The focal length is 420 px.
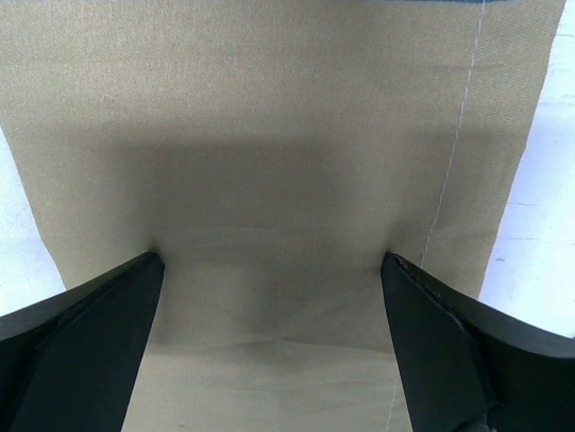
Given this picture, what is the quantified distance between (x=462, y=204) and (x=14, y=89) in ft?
0.465

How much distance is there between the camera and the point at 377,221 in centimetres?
14.1

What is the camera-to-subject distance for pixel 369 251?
0.147m

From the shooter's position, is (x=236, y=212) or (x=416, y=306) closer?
(x=416, y=306)

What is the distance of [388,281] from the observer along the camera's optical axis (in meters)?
0.141

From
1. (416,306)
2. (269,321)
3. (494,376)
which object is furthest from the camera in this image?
(269,321)

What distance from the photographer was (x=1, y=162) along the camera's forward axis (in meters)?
0.129

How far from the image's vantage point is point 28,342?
7.4 cm

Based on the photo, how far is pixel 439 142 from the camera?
0.416 feet

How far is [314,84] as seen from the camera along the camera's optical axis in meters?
0.118

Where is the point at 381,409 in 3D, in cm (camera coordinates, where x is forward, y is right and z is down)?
(19.0, 4.3, 8.9)

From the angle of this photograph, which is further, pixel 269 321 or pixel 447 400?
pixel 269 321

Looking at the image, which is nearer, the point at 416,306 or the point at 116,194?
the point at 416,306

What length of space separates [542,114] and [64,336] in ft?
0.457

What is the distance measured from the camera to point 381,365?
0.176 meters

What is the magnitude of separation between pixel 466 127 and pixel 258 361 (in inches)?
4.72

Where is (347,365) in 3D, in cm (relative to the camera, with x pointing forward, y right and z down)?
(17.5, 2.5, 6.3)

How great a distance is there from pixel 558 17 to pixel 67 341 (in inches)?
5.68

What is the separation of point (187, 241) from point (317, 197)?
1.87 inches

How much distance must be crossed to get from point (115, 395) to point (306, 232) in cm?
7.5

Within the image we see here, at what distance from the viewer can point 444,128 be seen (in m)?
0.125

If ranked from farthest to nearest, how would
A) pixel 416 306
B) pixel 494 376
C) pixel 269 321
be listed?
1. pixel 269 321
2. pixel 416 306
3. pixel 494 376

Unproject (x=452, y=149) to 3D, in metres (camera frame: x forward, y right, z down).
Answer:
(0.128, 0.051, -0.020)
